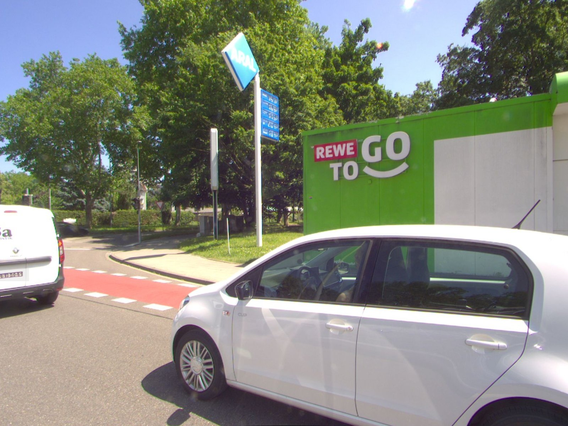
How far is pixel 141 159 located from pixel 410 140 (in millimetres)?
42098

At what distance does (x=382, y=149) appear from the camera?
901 centimetres

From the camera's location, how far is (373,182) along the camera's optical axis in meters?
9.19

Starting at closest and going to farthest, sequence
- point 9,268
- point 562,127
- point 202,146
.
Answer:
point 9,268
point 562,127
point 202,146

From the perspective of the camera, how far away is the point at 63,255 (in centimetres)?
631

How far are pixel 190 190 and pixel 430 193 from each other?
16444 mm

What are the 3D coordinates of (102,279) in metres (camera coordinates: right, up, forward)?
(-4.72, -1.67, 9.06)

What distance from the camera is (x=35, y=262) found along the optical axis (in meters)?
5.90

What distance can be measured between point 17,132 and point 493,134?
140ft

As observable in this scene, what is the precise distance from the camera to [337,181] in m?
9.74

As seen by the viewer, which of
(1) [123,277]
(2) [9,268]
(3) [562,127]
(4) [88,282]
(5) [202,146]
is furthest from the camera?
(5) [202,146]

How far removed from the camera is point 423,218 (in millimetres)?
8517

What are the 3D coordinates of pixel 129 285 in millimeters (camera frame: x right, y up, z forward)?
(-3653, -1663, 8238)

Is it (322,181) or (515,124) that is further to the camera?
(322,181)

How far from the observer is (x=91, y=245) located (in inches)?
855

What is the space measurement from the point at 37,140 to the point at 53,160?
295 centimetres

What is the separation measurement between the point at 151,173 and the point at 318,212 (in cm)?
3798

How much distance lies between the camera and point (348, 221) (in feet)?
31.4

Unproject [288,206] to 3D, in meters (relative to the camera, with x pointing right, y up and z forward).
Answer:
(0.40, 0.54, 31.23)

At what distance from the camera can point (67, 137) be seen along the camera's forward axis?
3600 cm

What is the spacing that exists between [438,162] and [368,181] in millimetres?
1740

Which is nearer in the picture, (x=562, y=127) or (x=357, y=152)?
(x=562, y=127)

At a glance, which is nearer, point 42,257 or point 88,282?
point 42,257
